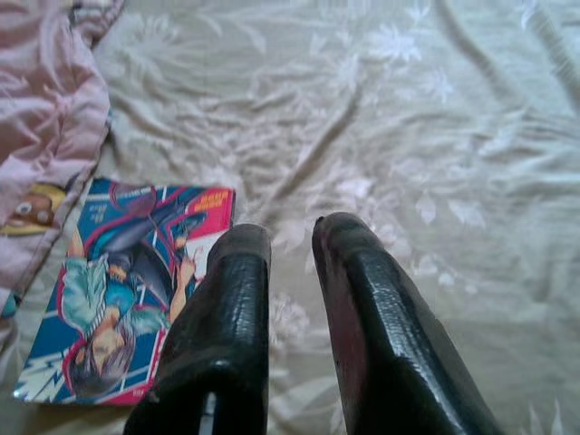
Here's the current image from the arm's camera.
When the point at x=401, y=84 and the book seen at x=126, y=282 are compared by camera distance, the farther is the point at x=401, y=84.
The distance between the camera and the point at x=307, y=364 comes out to 30.3 centimeters.
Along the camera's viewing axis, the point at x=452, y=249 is 35.9 centimeters out.
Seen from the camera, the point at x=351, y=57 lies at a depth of 53.0 centimeters.
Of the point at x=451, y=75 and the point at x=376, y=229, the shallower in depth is the point at x=376, y=229.
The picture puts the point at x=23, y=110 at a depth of 40.9 centimeters.
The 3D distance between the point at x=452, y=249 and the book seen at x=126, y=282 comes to 31.5 centimeters.
